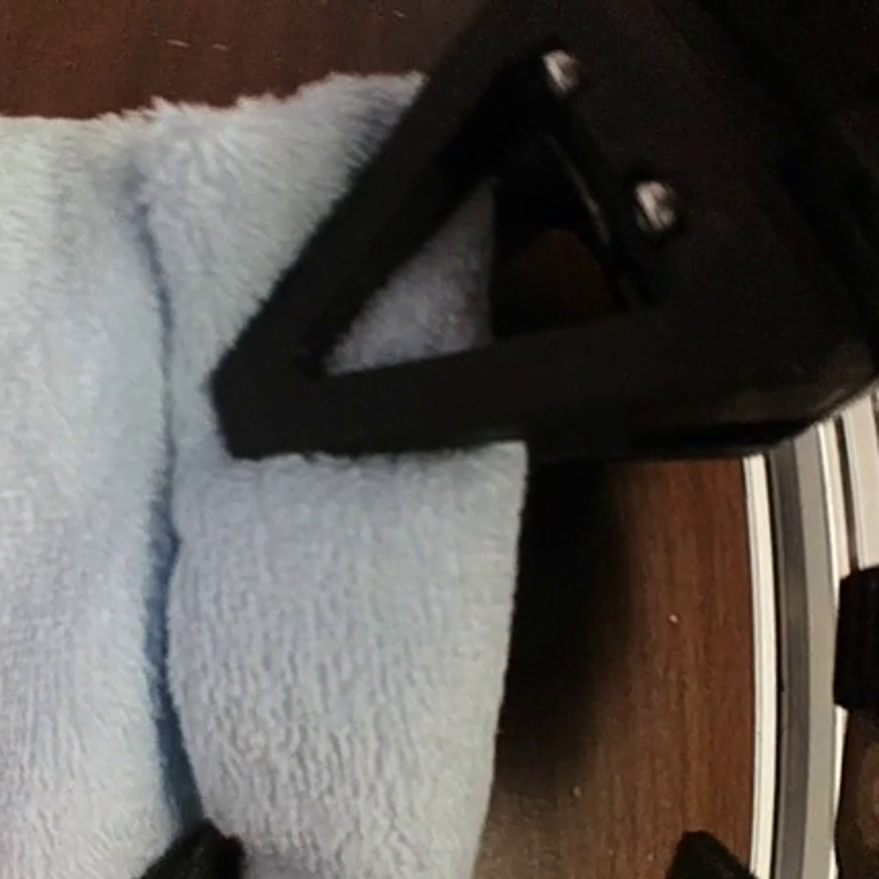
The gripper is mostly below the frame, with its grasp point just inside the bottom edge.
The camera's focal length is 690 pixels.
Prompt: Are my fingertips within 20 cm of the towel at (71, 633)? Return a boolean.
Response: True

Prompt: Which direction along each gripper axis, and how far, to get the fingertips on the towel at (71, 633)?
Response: 5.3 cm to the left, 3.6 cm up, 0.8 cm forward

